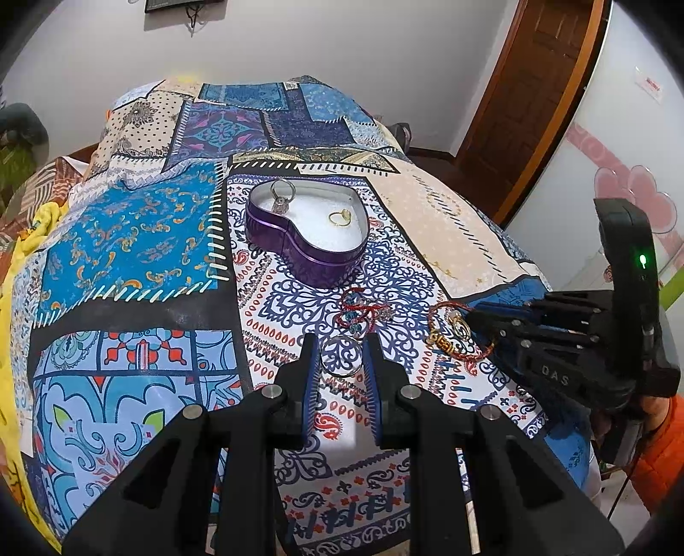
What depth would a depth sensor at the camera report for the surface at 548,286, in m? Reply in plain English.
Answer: Maybe 0.293 meters.
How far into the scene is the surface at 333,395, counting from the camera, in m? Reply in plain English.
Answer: About 0.134 meters.
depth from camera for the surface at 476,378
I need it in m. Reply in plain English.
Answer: Somewhere near 0.151 meters.
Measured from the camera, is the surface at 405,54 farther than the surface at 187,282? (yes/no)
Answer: Yes
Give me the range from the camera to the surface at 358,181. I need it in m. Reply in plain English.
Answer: It's roughly 0.305 meters from the lens.
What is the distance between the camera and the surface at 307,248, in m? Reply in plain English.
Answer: About 0.168 meters from the camera.
